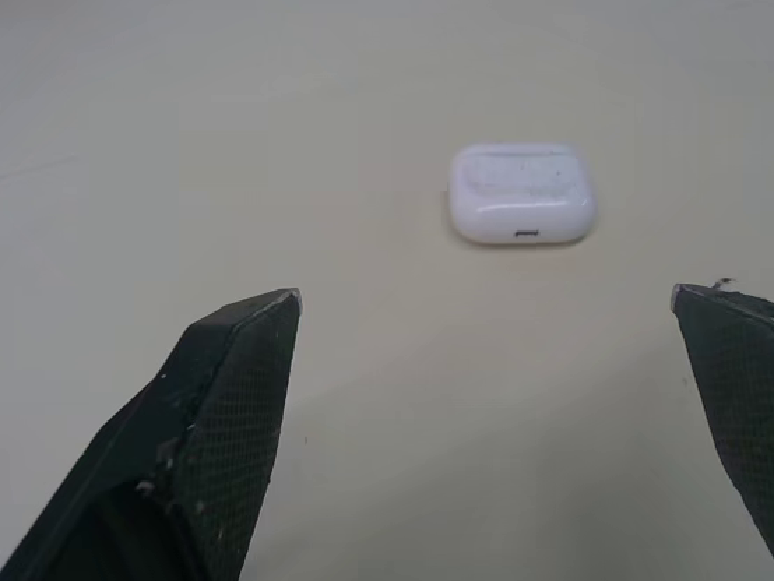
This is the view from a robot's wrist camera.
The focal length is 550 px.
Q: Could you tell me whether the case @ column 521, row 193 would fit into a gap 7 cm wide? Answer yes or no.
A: Yes
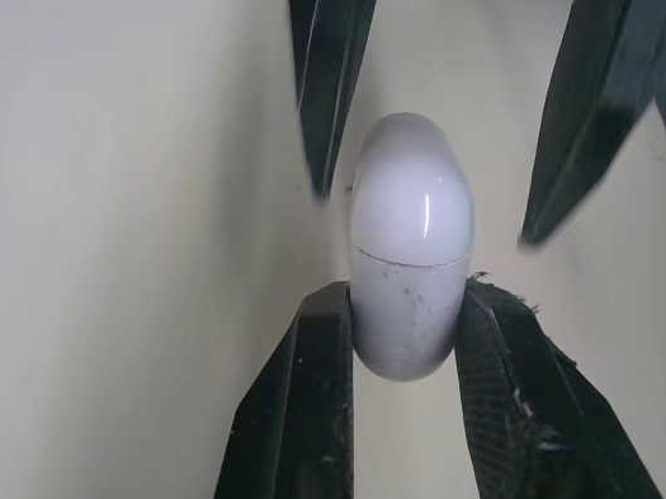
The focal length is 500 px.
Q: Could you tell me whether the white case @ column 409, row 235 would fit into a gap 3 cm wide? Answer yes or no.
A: Yes
